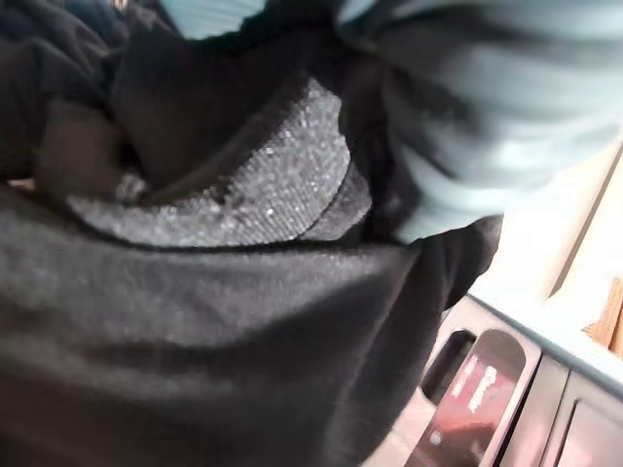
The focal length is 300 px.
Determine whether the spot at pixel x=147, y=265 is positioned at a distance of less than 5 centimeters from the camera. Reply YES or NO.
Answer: NO
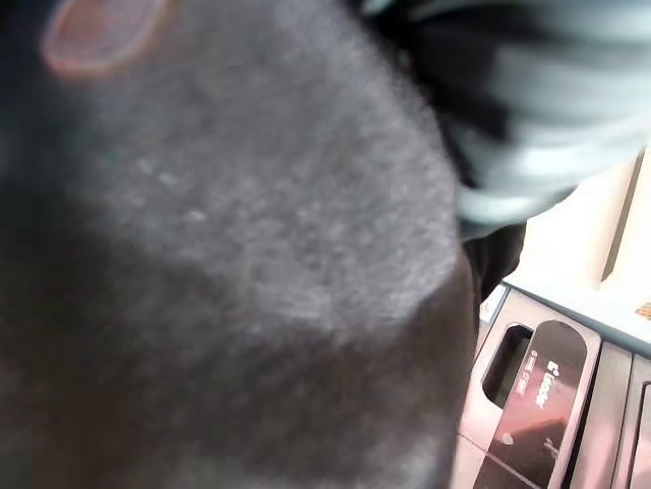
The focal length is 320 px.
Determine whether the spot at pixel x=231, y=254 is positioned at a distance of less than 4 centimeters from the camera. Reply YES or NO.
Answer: NO
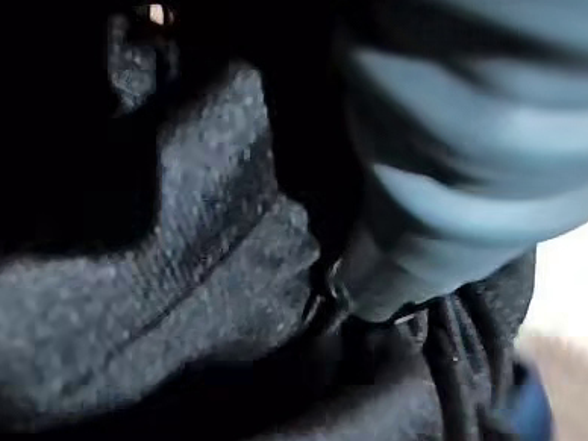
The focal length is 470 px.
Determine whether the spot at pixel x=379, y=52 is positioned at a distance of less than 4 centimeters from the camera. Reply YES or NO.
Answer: NO
